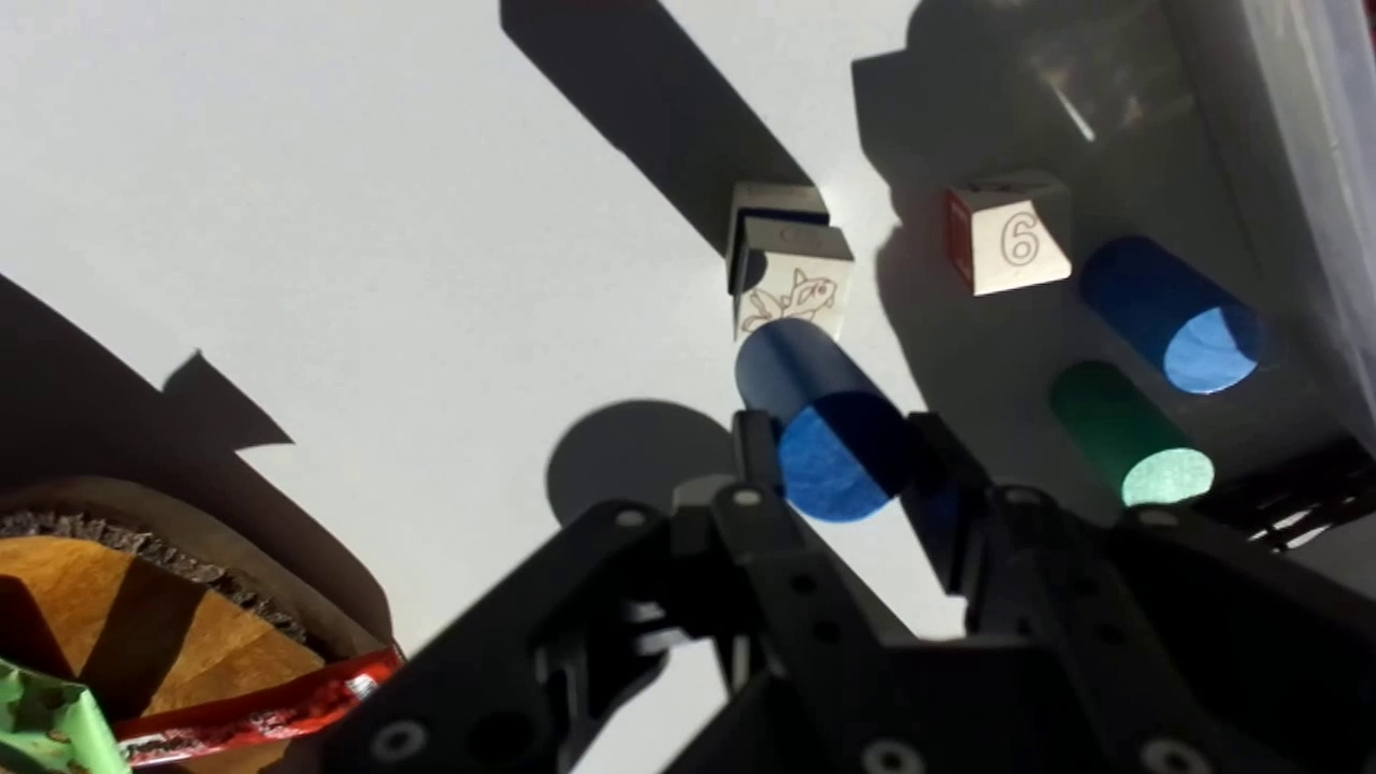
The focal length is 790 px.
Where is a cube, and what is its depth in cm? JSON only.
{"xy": [1005, 211], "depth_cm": 24.1}
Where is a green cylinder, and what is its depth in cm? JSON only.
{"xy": [1140, 449], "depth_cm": 25.4}
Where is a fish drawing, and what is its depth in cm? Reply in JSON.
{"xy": [810, 297], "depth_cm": 22.3}
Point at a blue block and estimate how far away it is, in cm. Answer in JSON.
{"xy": [1191, 329], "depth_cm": 22.7}
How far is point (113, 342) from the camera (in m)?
0.30
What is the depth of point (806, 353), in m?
0.18
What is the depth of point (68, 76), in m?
0.25
